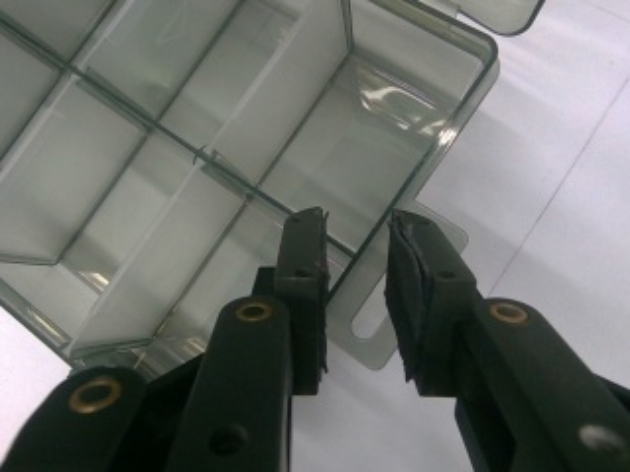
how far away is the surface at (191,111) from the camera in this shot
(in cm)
15.9 cm
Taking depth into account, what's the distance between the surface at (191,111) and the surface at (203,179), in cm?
5.4 cm
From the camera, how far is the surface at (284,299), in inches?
3.0 in
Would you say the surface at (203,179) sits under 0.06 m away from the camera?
Nope
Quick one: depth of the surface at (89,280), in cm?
15.6 cm
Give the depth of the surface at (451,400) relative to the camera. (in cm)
13.3 cm
